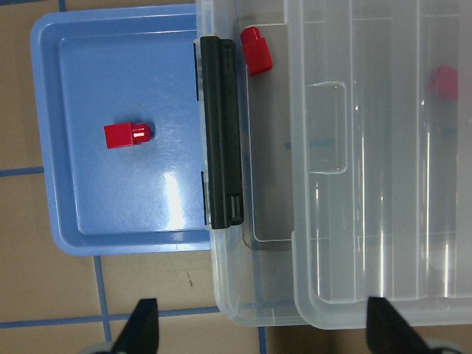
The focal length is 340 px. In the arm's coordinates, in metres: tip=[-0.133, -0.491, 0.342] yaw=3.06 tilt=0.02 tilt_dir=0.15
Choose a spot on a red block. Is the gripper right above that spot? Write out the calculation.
Red block: at (256, 51)
Where the gripper would land: (251, 192)
Gap right in the picture ≈ 0.007 m
Gap up in the picture ≈ 0.189 m
Picture right, in the arm's axes = (cos(yaw), sin(yaw)) = (cos(3.06), sin(3.06)) = (-0.997, 0.082)
Picture up, in the arm's axes = (-sin(yaw), cos(yaw)) = (-0.082, -0.997)
Move = gap right × picture right + gap up × picture up = 0.007 × (-0.997, 0.082) + 0.189 × (-0.082, -0.997) = (-0.022, -0.188) m
Target = tip + move = (-0.133, -0.491) + (-0.022, -0.188) = (-0.155, -0.679) m
Length of the move = √((-0.022)² + (-0.188)²) = 0.189 m
Lined up (within 0.02 m)? 0.189 ≥ 0.02, so no
